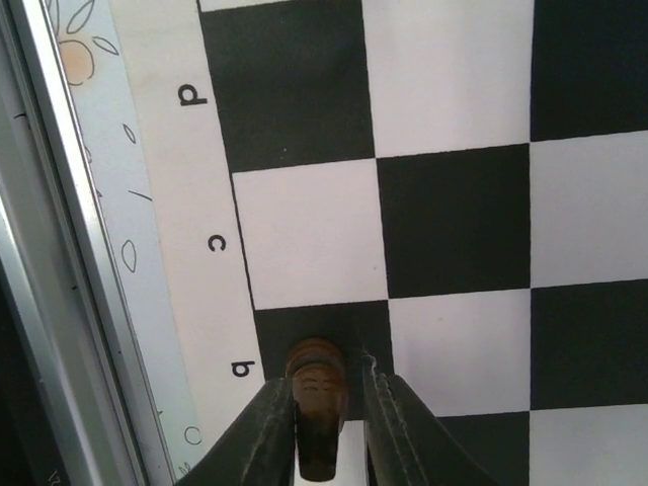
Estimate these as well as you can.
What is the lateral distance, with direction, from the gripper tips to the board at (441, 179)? To be in line with the board at (441, 179), the fingertips should slide 2.5 cm right.
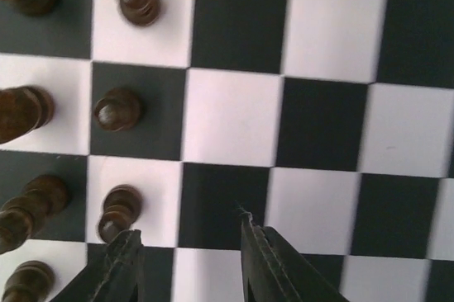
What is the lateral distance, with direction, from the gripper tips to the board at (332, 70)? To be in line with the board at (332, 70), the fingertips should slide 5.1 cm right.
